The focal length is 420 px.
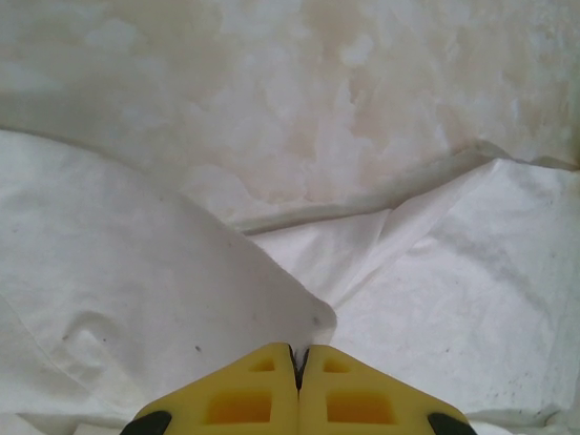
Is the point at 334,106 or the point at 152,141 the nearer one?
the point at 152,141

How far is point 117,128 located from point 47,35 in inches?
1.73

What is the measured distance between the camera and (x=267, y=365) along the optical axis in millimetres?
82

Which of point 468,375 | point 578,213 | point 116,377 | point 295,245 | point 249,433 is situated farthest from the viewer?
point 578,213

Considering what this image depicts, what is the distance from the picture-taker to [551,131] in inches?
13.71

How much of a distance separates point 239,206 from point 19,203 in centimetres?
9.6

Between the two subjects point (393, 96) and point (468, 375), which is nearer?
point (393, 96)

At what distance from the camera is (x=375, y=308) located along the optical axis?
0.880 ft

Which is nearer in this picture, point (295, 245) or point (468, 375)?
point (295, 245)

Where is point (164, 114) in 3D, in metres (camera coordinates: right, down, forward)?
(-0.058, -0.048, 0.192)

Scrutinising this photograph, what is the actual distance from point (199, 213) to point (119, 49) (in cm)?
8.1

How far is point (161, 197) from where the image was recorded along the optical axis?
0.629 ft

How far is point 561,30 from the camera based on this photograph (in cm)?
33.9

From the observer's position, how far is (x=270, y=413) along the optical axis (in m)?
0.069

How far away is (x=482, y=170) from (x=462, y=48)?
86mm

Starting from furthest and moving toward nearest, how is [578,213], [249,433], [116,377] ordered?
[578,213] → [116,377] → [249,433]

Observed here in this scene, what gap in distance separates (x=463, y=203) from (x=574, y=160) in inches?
6.16

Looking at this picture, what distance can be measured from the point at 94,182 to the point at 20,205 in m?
0.028

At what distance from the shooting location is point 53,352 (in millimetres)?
173

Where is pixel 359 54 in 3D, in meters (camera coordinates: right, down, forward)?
(0.041, -0.096, 0.242)

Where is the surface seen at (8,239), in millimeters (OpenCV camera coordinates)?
(-111, 9, 163)

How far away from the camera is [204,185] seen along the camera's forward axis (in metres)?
0.205

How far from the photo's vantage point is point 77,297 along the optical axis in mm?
178
